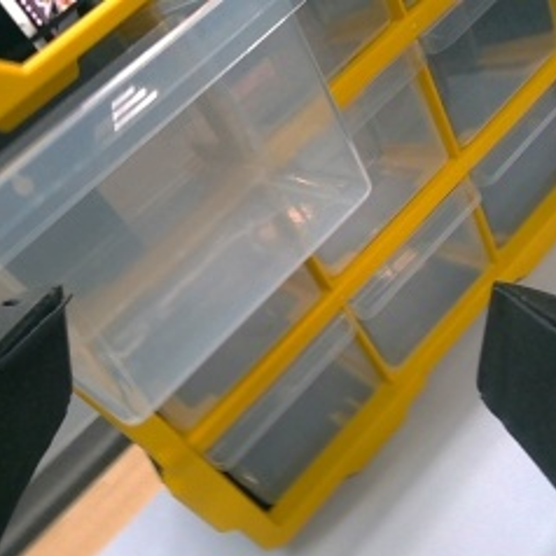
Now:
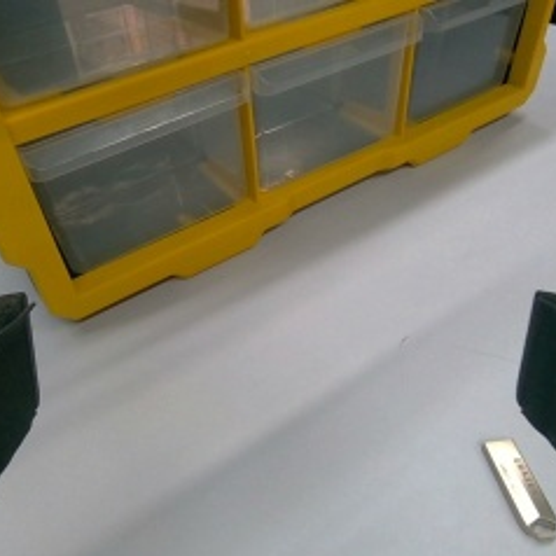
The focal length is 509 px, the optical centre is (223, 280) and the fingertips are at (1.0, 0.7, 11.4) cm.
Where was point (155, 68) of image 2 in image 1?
[281, 344]
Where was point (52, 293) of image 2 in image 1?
[258, 534]
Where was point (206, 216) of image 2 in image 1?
[355, 410]
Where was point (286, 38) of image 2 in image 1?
[367, 268]
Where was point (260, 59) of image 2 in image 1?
[353, 295]
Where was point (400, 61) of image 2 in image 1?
[470, 213]
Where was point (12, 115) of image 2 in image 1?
[192, 435]
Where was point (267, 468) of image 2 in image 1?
out of view
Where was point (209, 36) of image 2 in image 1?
[307, 300]
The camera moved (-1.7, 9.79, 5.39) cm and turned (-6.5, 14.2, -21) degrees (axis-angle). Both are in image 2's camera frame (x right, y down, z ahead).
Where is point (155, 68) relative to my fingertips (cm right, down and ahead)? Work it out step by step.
Same point in image 1: (281, 344)
Lens distortion: small
Without the rotation = (281, 344) rotated by (6.5, -14.2, 21) degrees = (141, 281)
Shift in y = 281 - 68 = 213 px
Pixels from centre = 281 - 280 = 1 px
Depth = (focal length × move down - pixels from centre × move ahead) / shift = (509 × 9.79 - 1 × 5.39) / 213 = (4983.11 - 5.39) / 213 = 4977.72 / 213 = 23.4 cm
Right of the camera = (x - centre x) × depth / focal length = (155 - 223) × 23.4 / 509 = -3.1 cm
Down from the camera = (y - centre y) × depth / focal length = (68 - 280) × 23.4 / 509 = -9.7 cm
From the fingertips = (right, down, depth) - fingertips = (-3.1, -9.7, 23.4) - (1.0, 0.7, 11.4) = (-4.1, -10.4, 12.0) cm
Is that point where the fingertips would close? no
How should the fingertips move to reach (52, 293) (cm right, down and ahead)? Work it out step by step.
Same point in image 1: (258, 534)
Lens distortion: small
Without the rotation = (258, 534) rotated by (6.5, -14.2, 21) degrees = (52, 447)
Shift in y = 447 - 293 = 154 px
Pixels from centre = 447 - 280 = 167 px
Depth = (focal length × move down - pixels from centre × move ahead) / shift = (509 × 9.79 - 167 × 5.39) / 154 = (4983.11 - 900.13) / 154 = 4082.98 / 154 = 26.5 cm
Right of the camera = (x - centre x) × depth / focal length = (52 - 223) × 26.5 / 509 = -8.9 cm
Down from the camera = (y - centre y) × depth / focal length = (293 - 280) × 26.5 / 509 = 0.7 cm
From the fingertips = (right, down, depth) - fingertips = (-8.9, 0.7, 26.5) - (1.0, 0.7, 11.4) = (-9.9, 0.0, 15.1) cm
Is that point where the fingertips would close? no
